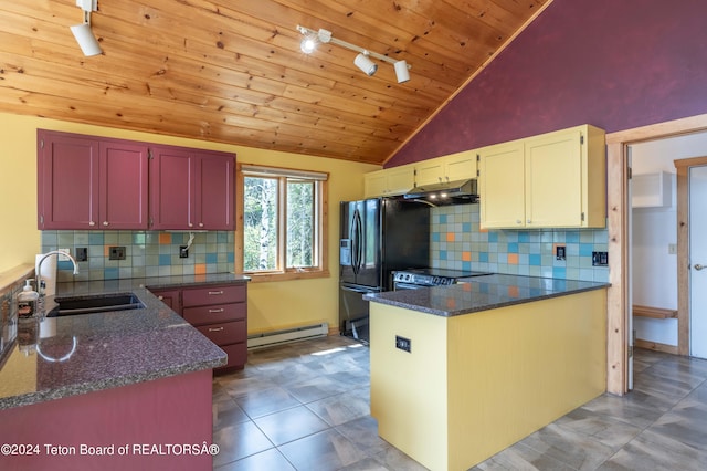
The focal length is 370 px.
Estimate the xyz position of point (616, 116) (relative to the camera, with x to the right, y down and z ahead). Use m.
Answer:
(2.02, -0.91, 2.87)

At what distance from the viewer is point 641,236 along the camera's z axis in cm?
419

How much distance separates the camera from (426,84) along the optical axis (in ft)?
12.5

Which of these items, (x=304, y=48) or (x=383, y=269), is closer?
(x=304, y=48)

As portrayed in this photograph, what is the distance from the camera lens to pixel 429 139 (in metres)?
4.38

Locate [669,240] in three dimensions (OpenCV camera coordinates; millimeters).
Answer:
(3359, 53, 3975)

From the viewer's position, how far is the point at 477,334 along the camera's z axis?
2.02 metres

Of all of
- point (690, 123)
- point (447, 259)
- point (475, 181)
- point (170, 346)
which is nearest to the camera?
point (170, 346)

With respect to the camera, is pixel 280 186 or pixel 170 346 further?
pixel 280 186

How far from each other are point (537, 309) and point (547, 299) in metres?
0.10

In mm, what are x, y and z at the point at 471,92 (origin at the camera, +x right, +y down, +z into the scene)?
(1229, -1494, 3912)

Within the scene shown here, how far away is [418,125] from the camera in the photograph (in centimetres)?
445

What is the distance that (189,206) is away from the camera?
336 centimetres

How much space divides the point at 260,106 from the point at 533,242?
9.25ft

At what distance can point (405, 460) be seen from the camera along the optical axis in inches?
80.9

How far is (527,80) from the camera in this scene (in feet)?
11.3

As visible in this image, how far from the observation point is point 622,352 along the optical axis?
2844mm

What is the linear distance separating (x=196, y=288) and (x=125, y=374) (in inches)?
87.5

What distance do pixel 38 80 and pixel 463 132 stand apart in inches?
146

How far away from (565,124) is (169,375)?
3392 mm

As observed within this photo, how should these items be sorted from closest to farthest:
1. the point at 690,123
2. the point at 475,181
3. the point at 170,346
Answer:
the point at 170,346 < the point at 690,123 < the point at 475,181

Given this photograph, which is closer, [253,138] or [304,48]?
[304,48]

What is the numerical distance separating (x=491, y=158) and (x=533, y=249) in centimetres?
90
